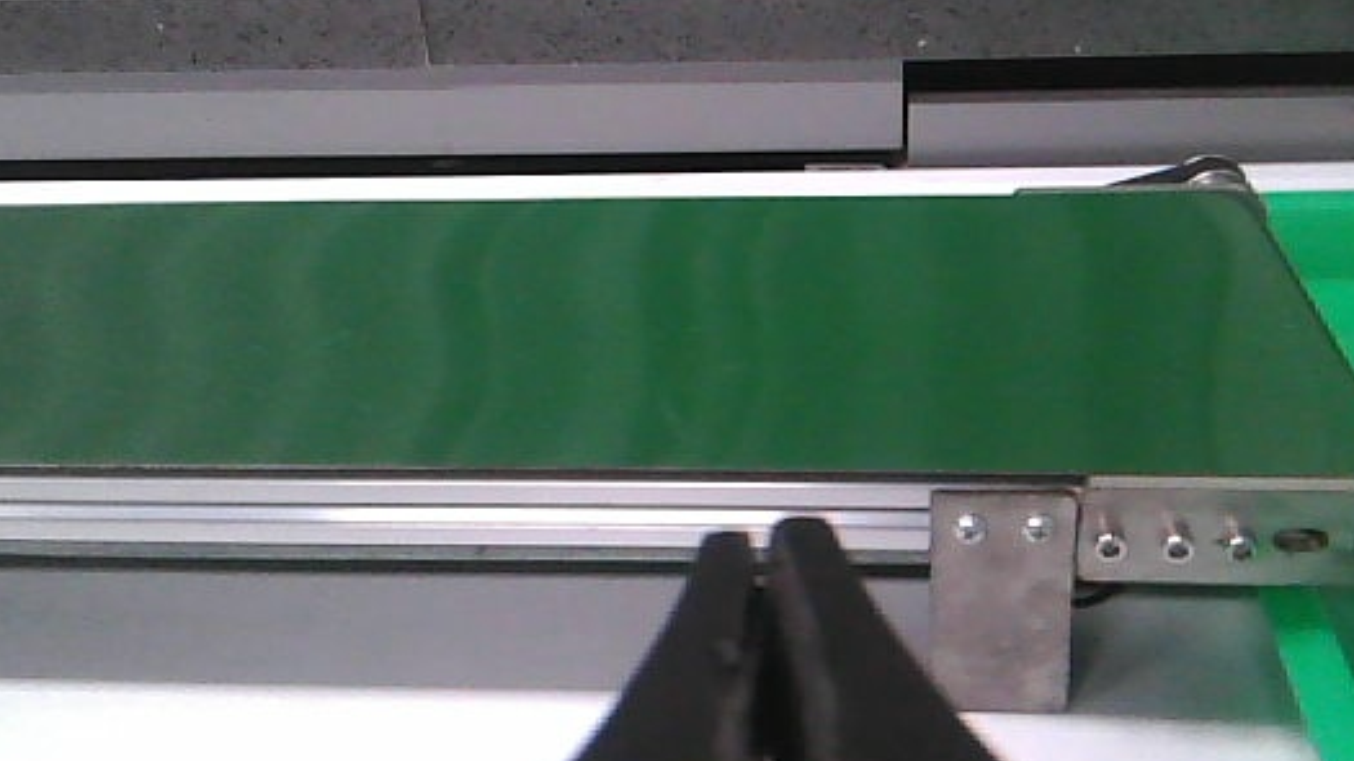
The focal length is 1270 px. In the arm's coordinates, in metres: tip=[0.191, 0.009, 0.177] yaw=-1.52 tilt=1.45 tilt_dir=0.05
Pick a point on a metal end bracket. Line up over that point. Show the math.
Metal end bracket: pixel (1177, 550)
Spot straight below the gripper: below the picture
Offset right in the picture ≈ 0.088 m
Offset up in the picture ≈ 0.138 m
Picture right, in the arm's axes = (cos(yaw), sin(yaw)) = (cos(-1.52), sin(-1.52)) = (0.051, -0.999)
Picture up, in the arm's axes = (-sin(yaw), cos(yaw)) = (0.999, 0.051)
Move = offset right × picture right + offset up × picture up = 0.088 × (0.051, -0.999) + 0.138 × (0.999, 0.051) = (0.142, -0.081) m
Goal = tip + move = (0.191, 0.009) + (0.142, -0.081) = (0.333, -0.072) m
Length of the move = √(0.142² + (-0.081)²) = 0.163 m
Lined up already (within 0.02 m)? 0.163 ≥ 0.02, so no
